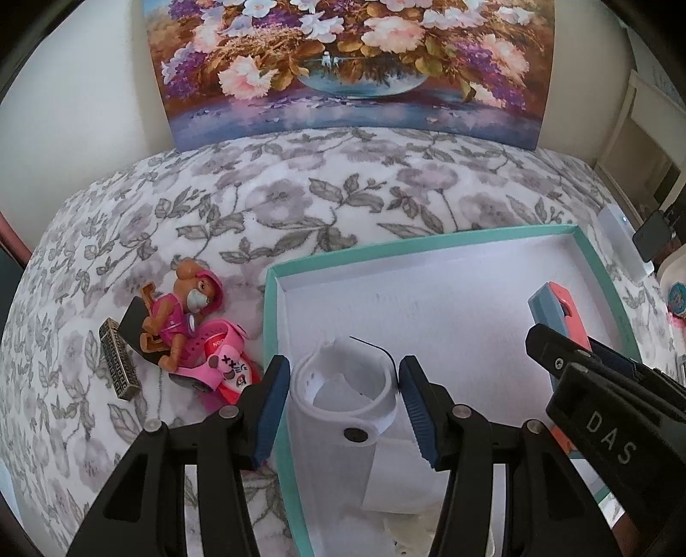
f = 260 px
The direct distance between the surface at (326, 100) and the looped white rubbery watch strap at pixel (343, 396) works out to 35.7 cm.
From the camera's viewpoint, the closer of the surface at (500, 116) and the looped white rubbery watch strap at pixel (343, 396) is the looped white rubbery watch strap at pixel (343, 396).
The distance from the surface at (211, 135) to the surface at (128, 246) is 21.7 cm.
Seen from the camera, the surface at (326, 100) lies at a depth of 28.9 cm.
